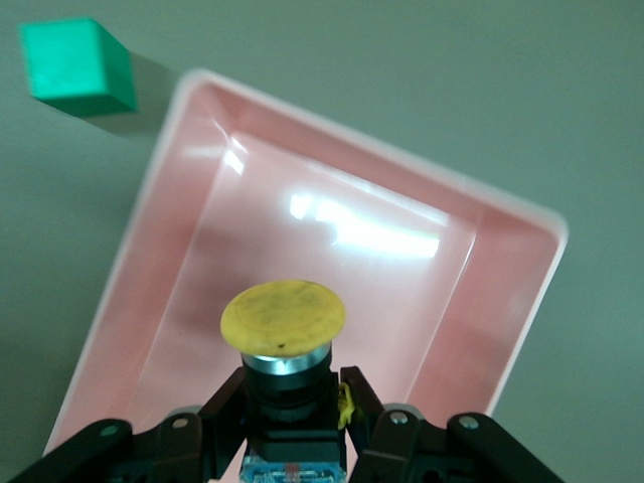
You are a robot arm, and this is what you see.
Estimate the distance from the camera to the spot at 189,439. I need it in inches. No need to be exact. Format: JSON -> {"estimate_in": 4}
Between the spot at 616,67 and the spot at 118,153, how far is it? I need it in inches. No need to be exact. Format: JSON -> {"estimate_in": 16}
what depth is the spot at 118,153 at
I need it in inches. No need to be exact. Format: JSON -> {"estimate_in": 12}
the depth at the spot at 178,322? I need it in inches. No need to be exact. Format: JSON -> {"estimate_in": 13}
